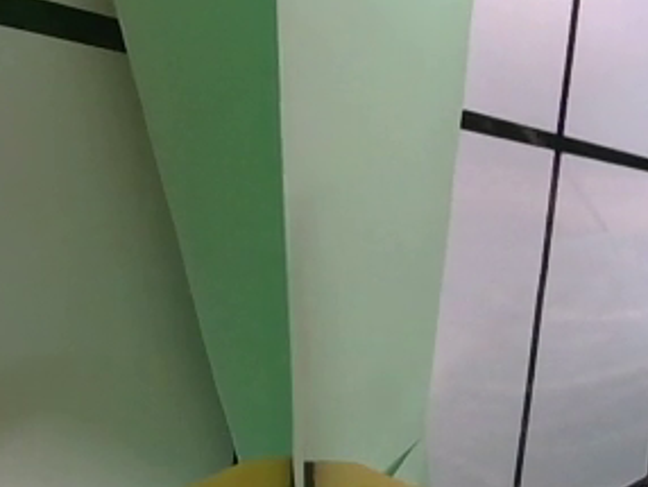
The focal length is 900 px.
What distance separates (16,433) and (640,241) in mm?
206

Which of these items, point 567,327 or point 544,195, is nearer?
point 544,195

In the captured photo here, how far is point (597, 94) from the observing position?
227 millimetres

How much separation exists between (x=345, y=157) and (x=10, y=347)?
0.07 m

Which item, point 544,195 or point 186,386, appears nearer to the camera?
point 186,386

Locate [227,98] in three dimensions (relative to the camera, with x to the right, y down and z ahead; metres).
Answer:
(-0.014, -0.020, 0.124)

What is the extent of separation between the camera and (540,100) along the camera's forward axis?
204mm

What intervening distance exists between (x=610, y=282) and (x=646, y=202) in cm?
3.2

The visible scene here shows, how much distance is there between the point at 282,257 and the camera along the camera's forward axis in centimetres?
13.7

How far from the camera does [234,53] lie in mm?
124

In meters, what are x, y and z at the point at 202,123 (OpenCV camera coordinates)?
(-0.017, -0.016, 0.121)

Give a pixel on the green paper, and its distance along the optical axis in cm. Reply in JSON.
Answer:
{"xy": [340, 84], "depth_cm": 14.5}

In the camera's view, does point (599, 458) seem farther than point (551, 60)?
Yes

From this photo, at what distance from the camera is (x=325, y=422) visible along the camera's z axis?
6.13 inches

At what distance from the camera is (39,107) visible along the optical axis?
102mm

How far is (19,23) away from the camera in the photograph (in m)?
0.10

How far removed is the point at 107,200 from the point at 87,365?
2.1 cm

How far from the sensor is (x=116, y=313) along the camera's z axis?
0.381 feet
